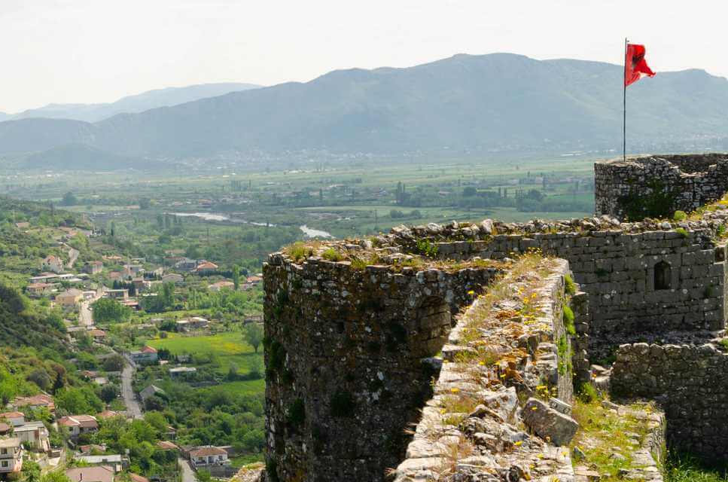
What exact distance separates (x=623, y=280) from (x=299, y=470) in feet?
19.7

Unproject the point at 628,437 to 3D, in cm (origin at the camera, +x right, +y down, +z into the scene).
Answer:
(238, 178, 949)

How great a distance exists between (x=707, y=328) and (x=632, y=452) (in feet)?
17.7

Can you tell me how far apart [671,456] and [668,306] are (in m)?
2.64

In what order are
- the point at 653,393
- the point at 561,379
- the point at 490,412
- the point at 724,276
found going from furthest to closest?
the point at 724,276 > the point at 653,393 > the point at 561,379 > the point at 490,412

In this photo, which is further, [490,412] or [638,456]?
[638,456]

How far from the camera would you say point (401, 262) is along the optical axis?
8952 mm

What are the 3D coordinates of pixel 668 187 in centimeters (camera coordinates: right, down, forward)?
(584, -101, 2061)

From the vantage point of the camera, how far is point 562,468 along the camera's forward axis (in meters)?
5.65

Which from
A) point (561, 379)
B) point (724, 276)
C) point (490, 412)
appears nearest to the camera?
point (490, 412)

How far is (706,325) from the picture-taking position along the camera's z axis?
1384 cm

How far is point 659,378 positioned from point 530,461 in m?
6.63

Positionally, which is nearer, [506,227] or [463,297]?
[463,297]

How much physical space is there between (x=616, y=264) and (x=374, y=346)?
566 centimetres

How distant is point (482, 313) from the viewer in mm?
8216

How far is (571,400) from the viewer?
911 cm

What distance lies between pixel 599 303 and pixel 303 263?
17.9 feet

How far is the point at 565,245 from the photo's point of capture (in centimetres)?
1277

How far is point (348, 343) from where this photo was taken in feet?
28.0

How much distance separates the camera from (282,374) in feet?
30.3

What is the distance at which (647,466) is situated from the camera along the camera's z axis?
8402mm

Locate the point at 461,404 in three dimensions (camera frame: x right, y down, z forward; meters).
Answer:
(0.58, 0.97, 6.21)

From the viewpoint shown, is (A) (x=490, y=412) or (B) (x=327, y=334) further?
(B) (x=327, y=334)
